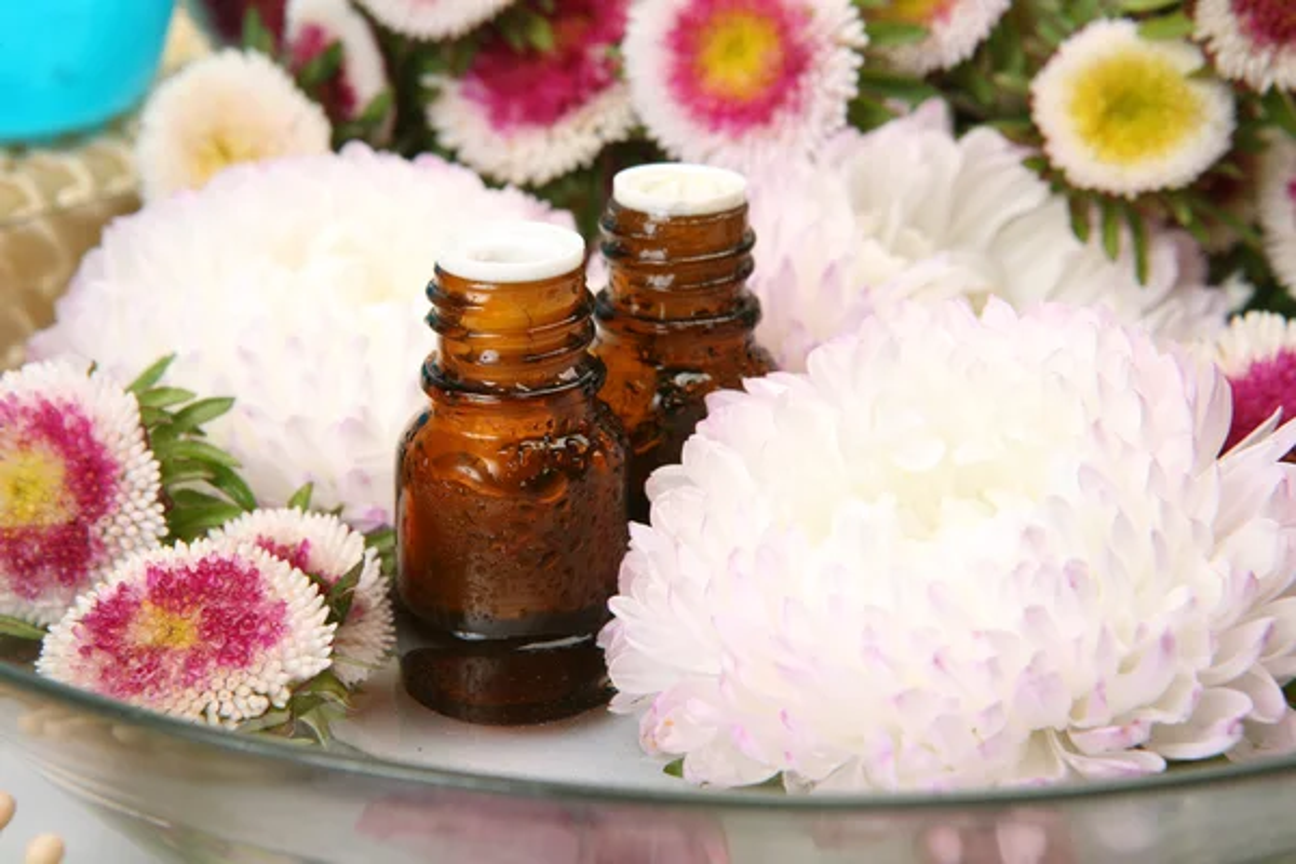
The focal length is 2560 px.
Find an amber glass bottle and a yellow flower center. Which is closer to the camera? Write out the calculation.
Amber glass bottle: pixel (513, 487), depth ≈ 27.5 cm
Yellow flower center: pixel (1135, 106), depth ≈ 34.8 cm
Depths: 27.5 < 34.8
Closer: amber glass bottle
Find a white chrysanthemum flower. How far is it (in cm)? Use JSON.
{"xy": [288, 309], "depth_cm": 32.0}
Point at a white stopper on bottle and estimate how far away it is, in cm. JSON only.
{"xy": [515, 253], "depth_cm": 27.4}
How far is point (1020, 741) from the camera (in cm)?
24.5
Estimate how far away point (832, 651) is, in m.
0.25
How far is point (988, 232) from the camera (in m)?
0.35
